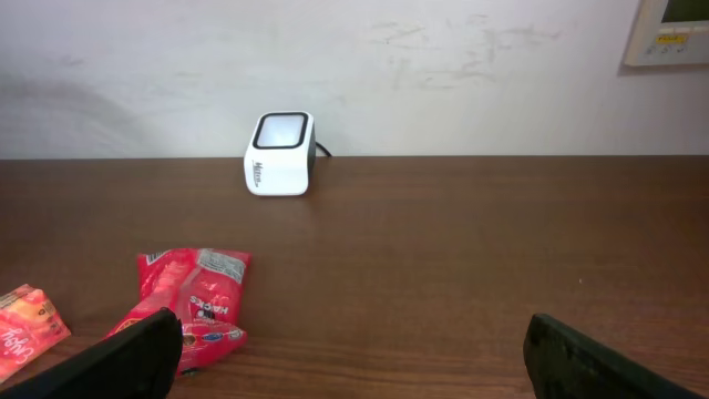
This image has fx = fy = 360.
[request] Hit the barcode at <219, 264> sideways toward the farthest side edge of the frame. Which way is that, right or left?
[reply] right
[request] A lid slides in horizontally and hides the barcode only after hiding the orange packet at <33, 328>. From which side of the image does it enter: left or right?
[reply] left
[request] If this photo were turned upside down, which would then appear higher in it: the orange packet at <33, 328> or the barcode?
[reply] the orange packet
